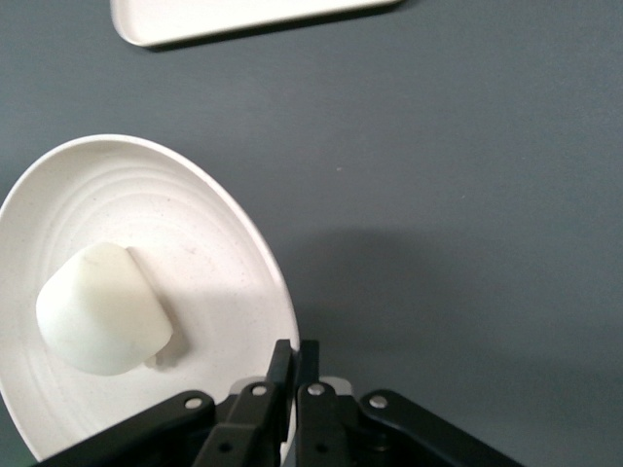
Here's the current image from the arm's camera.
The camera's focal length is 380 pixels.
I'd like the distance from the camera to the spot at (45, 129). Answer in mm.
428 millimeters
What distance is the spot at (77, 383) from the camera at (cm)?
21.7 centimeters
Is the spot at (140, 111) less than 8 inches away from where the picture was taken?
nope
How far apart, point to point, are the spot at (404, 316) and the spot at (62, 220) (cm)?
26.7 centimeters
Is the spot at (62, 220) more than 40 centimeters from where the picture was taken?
nope
